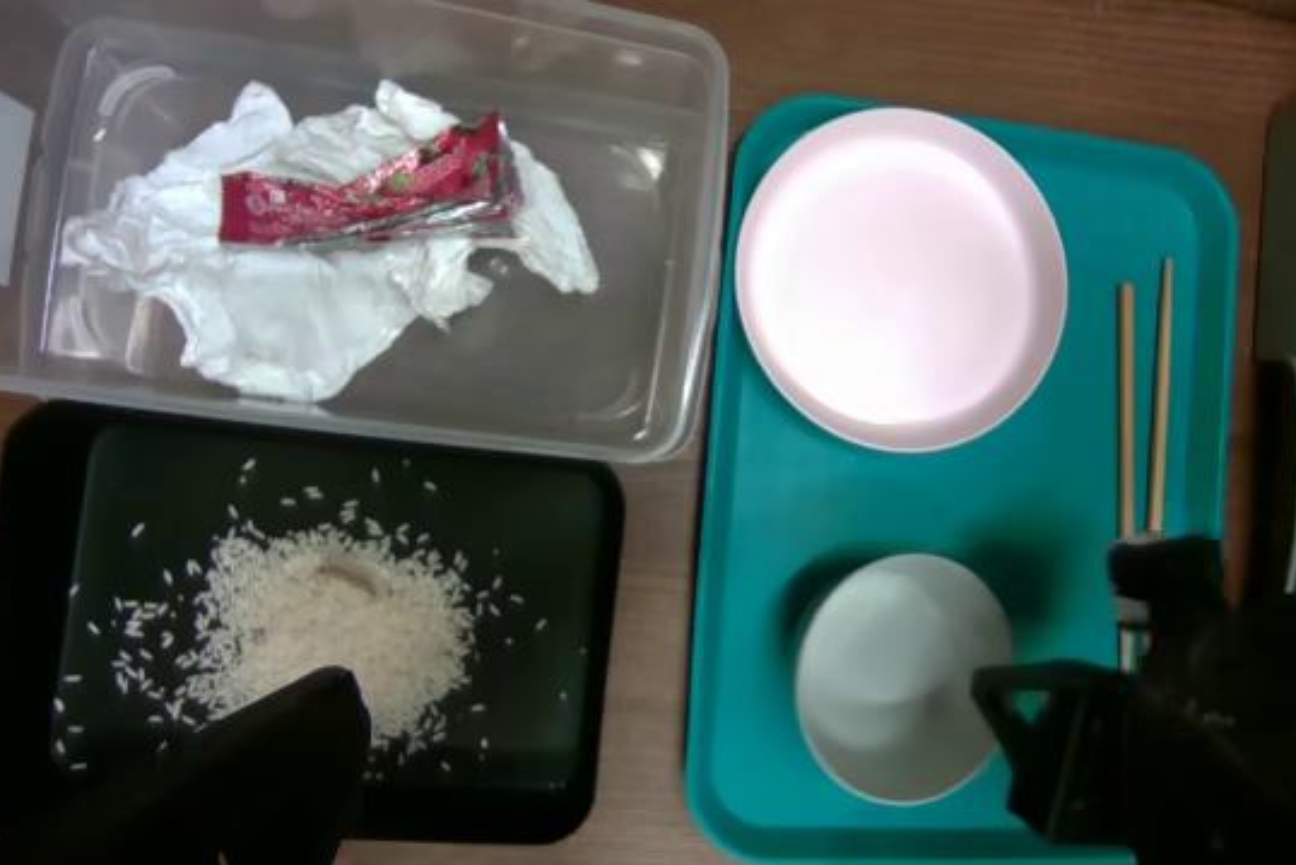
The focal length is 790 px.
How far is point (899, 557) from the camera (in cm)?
42.0
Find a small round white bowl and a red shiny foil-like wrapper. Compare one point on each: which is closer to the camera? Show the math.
Small round white bowl: at (899, 675), depth: about 42.6 cm
Red shiny foil-like wrapper: at (369, 189), depth: about 35.9 cm
Comparison: 35.9 < 42.6
Answer: red shiny foil-like wrapper
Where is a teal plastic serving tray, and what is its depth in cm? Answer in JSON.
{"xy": [767, 485], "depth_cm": 42.8}
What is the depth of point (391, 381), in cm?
39.7
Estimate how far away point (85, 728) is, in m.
0.37
